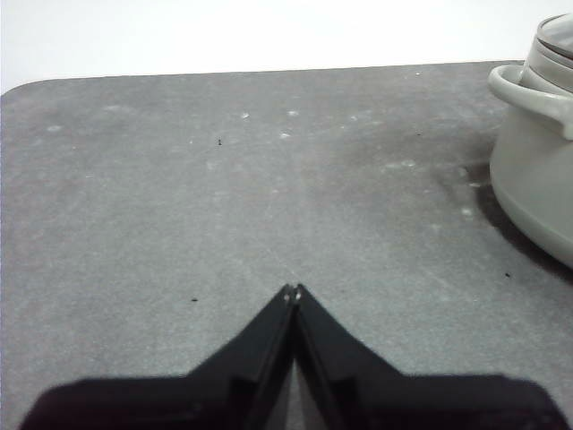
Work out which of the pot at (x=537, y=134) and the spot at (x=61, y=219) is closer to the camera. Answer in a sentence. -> Comparing the pot at (x=537, y=134) and the spot at (x=61, y=219), the smaller distance from the camera belongs to the pot at (x=537, y=134).
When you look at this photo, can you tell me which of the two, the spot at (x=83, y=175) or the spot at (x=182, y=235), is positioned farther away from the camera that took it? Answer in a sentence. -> Depth comparison of the spot at (x=83, y=175) and the spot at (x=182, y=235): the farther is the spot at (x=83, y=175).
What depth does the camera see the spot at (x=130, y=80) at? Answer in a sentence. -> In this image, the depth of the spot at (x=130, y=80) is roughly 671 mm.
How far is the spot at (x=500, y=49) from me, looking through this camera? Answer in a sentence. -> In camera coordinates, the spot at (x=500, y=49) has a depth of 711 mm.
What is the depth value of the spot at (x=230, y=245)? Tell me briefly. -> The depth of the spot at (x=230, y=245) is 318 mm.
